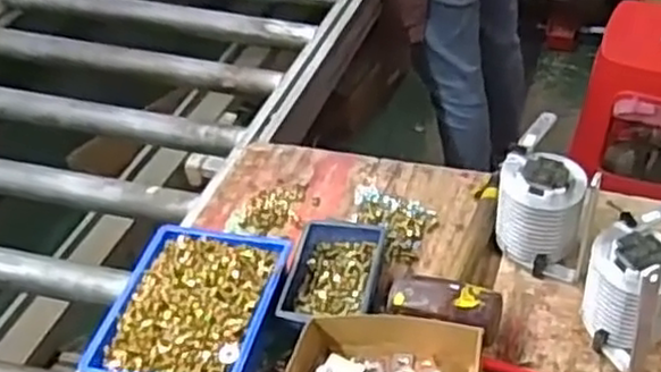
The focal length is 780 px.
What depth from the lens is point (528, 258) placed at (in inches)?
34.37

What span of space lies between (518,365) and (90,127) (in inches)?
30.48

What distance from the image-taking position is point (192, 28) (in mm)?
1505

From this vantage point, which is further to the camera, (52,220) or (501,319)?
(52,220)

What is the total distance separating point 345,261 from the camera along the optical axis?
0.893m

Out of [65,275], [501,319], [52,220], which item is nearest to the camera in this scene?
[501,319]

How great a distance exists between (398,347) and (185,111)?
40.29 inches

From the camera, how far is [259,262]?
2.799 feet

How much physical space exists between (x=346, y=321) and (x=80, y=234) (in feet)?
2.531

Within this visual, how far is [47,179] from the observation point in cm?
115.8

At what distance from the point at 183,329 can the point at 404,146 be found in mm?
1603

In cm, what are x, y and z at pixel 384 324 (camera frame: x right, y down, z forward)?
(5.7, 14.3, 79.8)

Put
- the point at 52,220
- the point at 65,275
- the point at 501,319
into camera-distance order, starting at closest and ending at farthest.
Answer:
the point at 501,319 → the point at 65,275 → the point at 52,220

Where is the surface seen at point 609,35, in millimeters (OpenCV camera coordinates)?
(636, -348, 1711)

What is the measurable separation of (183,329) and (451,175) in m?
0.411

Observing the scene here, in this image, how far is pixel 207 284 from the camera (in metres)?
0.830

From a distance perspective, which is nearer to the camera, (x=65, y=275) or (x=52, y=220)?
(x=65, y=275)

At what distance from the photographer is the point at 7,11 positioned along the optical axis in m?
1.566

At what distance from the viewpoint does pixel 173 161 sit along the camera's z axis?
155.9 cm

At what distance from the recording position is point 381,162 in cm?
105.5

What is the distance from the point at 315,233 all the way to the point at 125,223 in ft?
1.870

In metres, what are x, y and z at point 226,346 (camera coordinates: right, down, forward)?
(-0.096, 0.155, 0.775)
